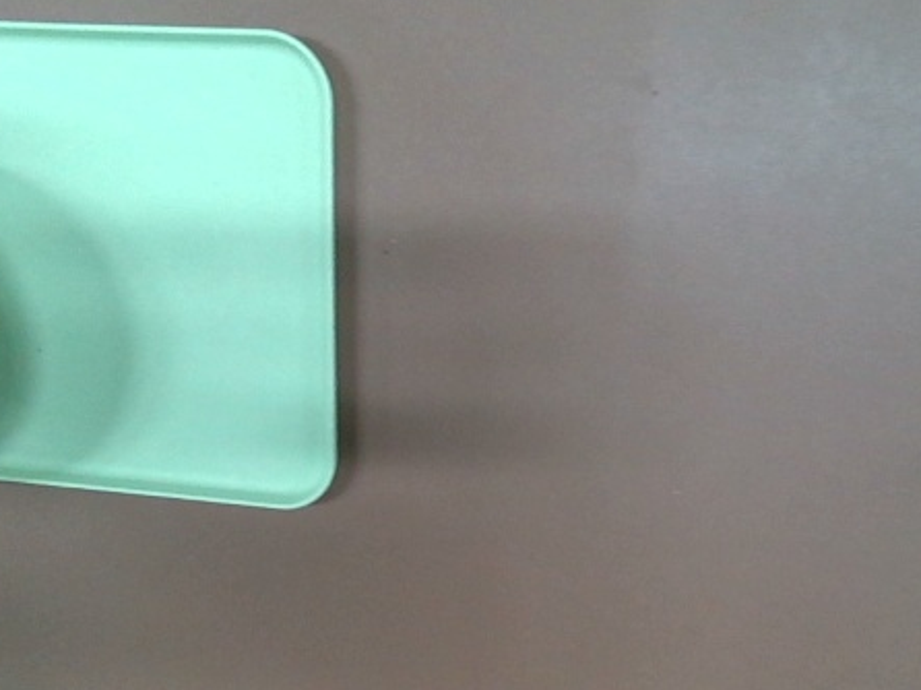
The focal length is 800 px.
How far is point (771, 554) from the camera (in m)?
0.47
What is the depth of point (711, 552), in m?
0.47
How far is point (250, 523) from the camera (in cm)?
50.6
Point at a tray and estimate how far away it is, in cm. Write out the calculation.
Position in the image: (118, 186)
Opposite edges: (86, 27), (86, 486)
Span in pixels = 486 - 27 = 459 px
True span ~ 26.8 cm
Depth = focal length * true span / span in pixels = 800 * 26.8 / 459 = 46.7 cm
